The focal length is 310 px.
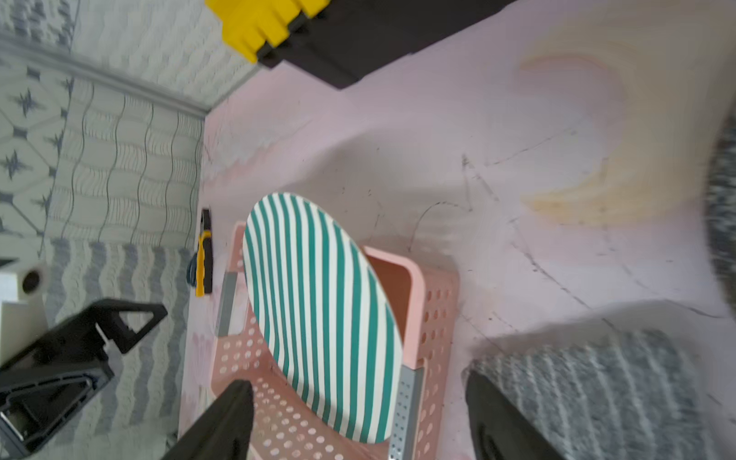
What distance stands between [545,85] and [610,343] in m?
0.18

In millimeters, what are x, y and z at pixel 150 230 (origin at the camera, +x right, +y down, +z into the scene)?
(-504, 0, 684)

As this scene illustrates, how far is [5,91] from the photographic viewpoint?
0.53 m

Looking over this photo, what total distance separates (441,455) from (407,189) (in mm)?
226

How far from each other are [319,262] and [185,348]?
63.1cm

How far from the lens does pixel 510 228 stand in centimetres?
25.2

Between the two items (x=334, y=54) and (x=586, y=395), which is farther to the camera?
(x=334, y=54)

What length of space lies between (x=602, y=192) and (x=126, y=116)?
2.867 ft

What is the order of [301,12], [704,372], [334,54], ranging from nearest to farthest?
[704,372], [301,12], [334,54]

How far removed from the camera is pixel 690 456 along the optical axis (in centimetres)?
16.5

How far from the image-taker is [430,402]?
250 millimetres

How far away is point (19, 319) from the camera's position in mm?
263

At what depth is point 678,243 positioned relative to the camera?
0.19 meters

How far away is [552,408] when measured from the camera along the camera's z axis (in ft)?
0.63

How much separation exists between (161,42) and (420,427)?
2.365 ft

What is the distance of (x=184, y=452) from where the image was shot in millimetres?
66

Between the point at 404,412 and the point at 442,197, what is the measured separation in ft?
0.57

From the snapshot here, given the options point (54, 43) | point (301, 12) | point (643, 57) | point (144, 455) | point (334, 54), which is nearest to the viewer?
point (643, 57)

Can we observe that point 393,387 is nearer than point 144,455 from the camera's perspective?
Yes

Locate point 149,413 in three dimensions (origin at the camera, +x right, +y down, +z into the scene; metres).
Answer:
(-0.481, 0.373, 0.661)

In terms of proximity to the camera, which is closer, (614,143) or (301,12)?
(614,143)

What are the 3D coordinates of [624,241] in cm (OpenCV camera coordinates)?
(16.6, 0.7, 20.6)

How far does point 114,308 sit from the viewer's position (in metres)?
0.35
